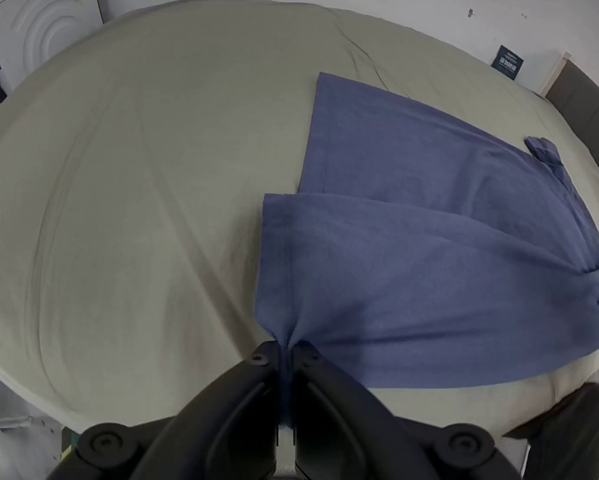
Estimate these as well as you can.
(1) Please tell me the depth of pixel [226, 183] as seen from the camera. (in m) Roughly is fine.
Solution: The estimated depth of pixel [226, 183] from the camera is 0.20 m.
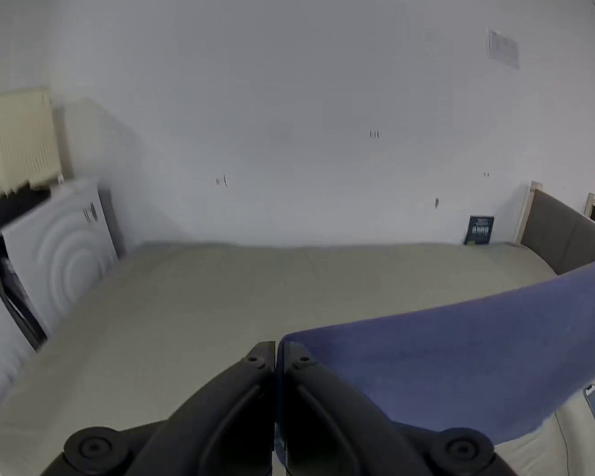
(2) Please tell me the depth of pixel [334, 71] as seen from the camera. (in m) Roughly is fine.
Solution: The estimated depth of pixel [334, 71] from the camera is 0.85 m.
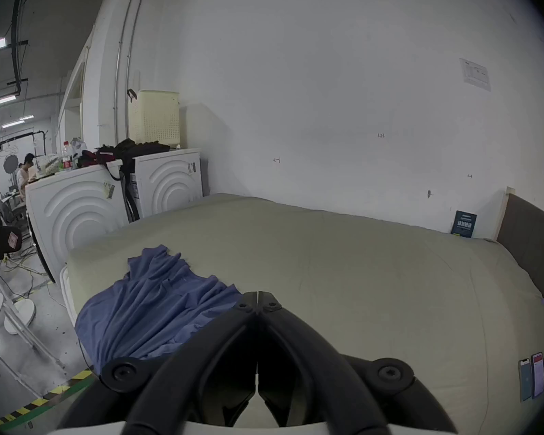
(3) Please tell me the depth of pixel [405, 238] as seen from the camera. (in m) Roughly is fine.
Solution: The estimated depth of pixel [405, 238] from the camera is 0.76 m.
